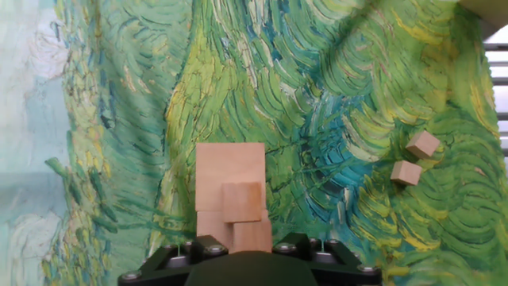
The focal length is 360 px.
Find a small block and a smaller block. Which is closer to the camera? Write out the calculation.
Small block: pixel (212, 226), depth: about 30.3 cm
Smaller block: pixel (424, 143), depth: about 36.7 cm
Depths: 30.3 < 36.7
Answer: small block
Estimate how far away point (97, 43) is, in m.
0.378
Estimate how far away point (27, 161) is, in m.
0.357
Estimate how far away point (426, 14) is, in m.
0.409
